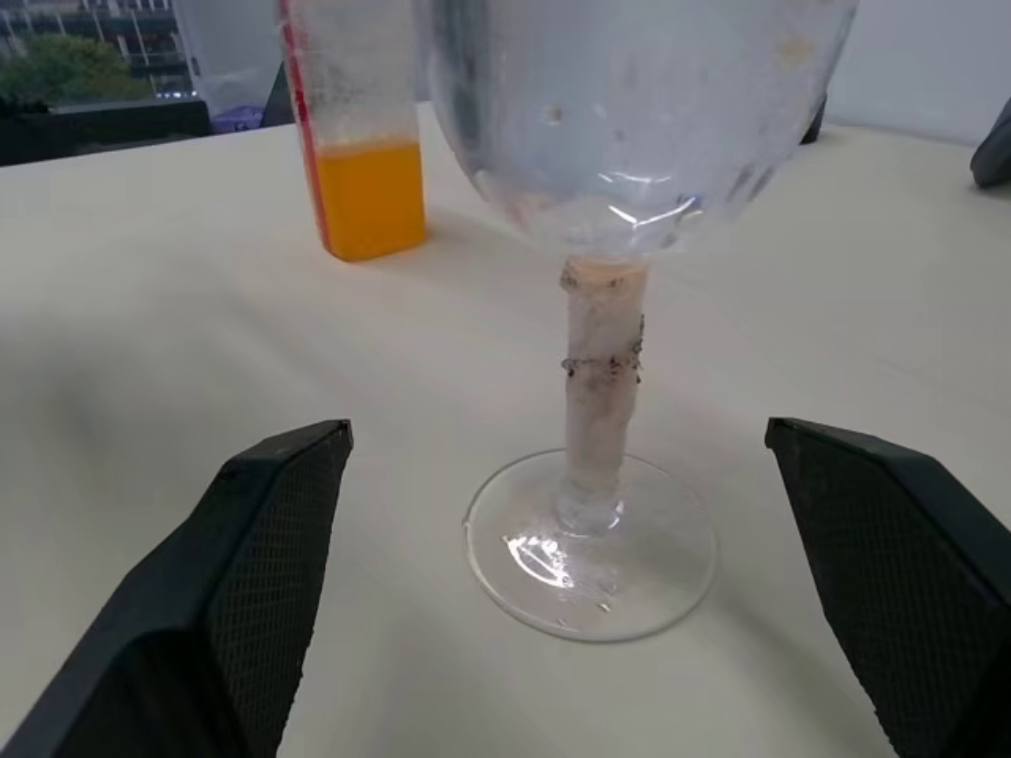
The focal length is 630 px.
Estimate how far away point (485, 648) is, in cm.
14.9
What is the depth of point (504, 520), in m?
0.183
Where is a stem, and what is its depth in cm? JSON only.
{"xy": [601, 411], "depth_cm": 14.9}
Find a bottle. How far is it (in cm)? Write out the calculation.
Position in the image: (356, 127)
Edges: (302, 132), (417, 124)
Apparent span = √((417 − 302)² + (132 − 124)²) = 115 px
Real span ≈ 6.2 cm
Distance from the camera = focal length × real span / apparent span = 630 × 6.2 / 115 = 34.0 cm
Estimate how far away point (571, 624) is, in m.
0.154
